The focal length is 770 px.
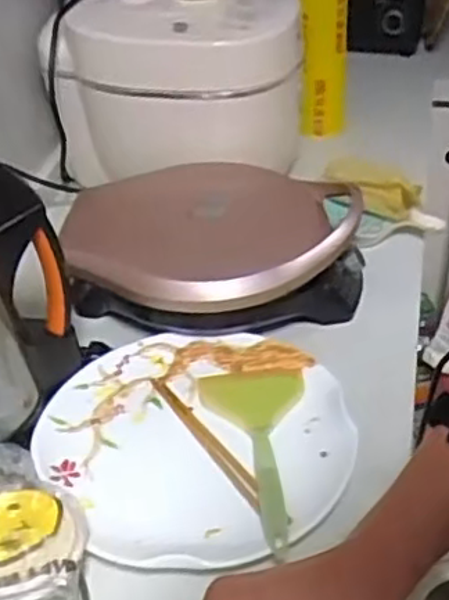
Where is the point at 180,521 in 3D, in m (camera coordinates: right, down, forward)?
(-0.041, 0.210, 0.713)

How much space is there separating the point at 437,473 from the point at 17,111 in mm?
1000

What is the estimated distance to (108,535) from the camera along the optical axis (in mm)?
694

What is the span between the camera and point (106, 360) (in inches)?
35.14

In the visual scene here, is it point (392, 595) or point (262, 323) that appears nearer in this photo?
point (392, 595)

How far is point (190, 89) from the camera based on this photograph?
107.6cm

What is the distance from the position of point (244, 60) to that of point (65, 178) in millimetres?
333

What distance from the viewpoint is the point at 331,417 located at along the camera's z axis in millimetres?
801

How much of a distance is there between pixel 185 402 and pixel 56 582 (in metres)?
0.28

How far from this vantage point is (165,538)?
0.69 metres

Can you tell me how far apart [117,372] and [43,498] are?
0.22m

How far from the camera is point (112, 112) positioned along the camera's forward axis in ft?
3.68

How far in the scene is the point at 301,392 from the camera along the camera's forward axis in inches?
32.75

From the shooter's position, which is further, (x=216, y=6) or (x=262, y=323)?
(x=216, y=6)

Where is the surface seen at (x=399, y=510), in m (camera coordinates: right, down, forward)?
(0.098, 0.118, 0.412)

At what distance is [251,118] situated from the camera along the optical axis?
1140mm

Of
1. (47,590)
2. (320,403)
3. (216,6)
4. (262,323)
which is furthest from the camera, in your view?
(216,6)

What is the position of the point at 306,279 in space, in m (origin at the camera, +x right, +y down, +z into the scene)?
(0.096, -0.021, 0.895)

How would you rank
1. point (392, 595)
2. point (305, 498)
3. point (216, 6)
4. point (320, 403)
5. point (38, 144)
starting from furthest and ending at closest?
point (38, 144), point (216, 6), point (320, 403), point (305, 498), point (392, 595)

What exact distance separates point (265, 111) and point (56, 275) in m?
0.46

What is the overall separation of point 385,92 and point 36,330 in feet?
3.63

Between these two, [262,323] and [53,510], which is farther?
[262,323]

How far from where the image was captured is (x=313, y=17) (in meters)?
1.29
